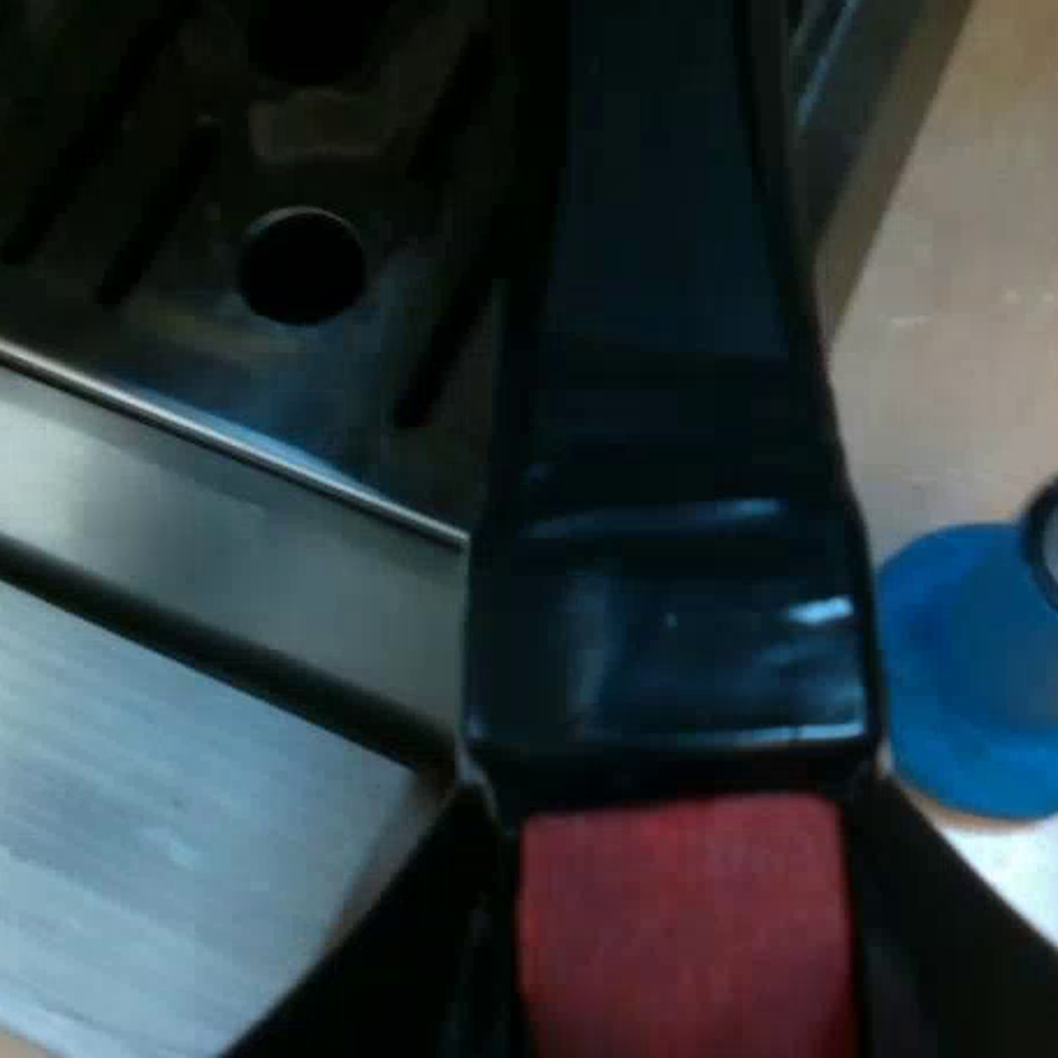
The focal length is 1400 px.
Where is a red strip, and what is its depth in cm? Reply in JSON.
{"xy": [683, 929], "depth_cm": 8.3}
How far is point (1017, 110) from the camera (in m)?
0.285
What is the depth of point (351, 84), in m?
0.220
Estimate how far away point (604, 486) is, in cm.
9.0
